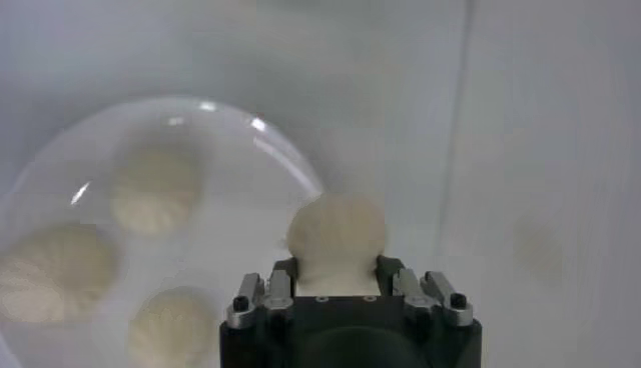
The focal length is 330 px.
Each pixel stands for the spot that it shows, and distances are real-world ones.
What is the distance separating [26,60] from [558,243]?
30.04 inches

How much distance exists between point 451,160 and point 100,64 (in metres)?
0.440

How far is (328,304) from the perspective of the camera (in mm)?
161

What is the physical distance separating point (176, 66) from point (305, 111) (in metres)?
0.147

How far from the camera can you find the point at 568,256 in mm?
581

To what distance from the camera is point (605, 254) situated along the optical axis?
2.036 feet

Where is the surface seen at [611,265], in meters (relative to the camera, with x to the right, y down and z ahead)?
(0.555, 0.145, 0.628)

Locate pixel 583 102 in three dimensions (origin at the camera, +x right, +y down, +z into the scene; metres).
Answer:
(0.467, -0.157, 0.585)

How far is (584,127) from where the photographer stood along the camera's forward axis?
0.588 metres

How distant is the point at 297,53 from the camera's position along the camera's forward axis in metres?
0.392

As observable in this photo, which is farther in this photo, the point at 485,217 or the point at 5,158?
the point at 485,217

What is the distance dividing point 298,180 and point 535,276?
17.68 inches

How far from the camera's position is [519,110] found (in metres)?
0.526

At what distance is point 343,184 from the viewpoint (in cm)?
41.6

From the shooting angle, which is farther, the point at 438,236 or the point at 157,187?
the point at 438,236

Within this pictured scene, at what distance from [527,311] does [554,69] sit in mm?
411

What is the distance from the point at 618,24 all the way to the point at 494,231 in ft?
1.588

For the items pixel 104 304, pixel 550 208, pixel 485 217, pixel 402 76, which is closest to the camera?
pixel 104 304

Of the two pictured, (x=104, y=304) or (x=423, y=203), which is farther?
(x=423, y=203)

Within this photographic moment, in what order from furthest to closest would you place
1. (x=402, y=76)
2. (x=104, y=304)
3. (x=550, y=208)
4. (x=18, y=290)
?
(x=550, y=208)
(x=402, y=76)
(x=104, y=304)
(x=18, y=290)

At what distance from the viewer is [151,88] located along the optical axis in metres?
0.336

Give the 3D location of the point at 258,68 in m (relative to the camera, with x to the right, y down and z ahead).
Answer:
(-0.073, -0.139, 0.375)

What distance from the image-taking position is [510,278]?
20.82 inches
